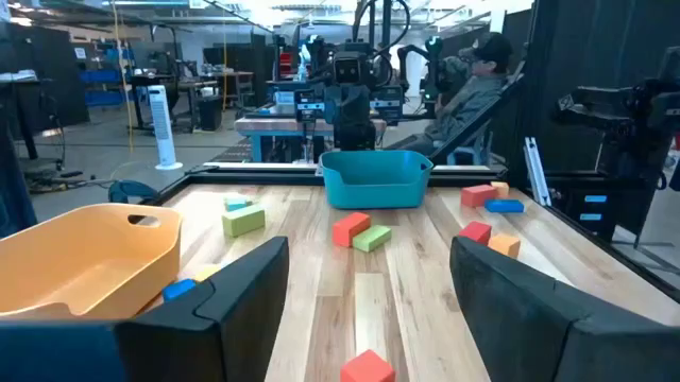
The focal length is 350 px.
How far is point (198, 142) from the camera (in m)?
4.535
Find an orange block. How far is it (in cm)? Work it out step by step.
Pixel: (367, 362)
Opposite edges: (344, 366), (389, 366)
Size in the image = 389 - 344 = 45 px
Actual size ~ 3.4 cm
Depth = focal length * actual size / size in the image = 350 * 3.4 / 45 = 26.4 cm
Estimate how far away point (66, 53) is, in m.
3.860
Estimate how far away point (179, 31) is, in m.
4.538
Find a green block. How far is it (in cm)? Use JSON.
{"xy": [376, 235], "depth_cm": 50.5}
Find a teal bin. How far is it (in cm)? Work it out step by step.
Pixel: (364, 187)
Opposite edges: (324, 179), (427, 179)
Size in the image = 427 - 324 = 103 px
Actual size ~ 18.4 cm
Depth = focal length * actual size / size in the image = 350 * 18.4 / 103 = 62.5 cm
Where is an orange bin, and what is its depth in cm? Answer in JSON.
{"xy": [90, 263], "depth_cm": 42.7}
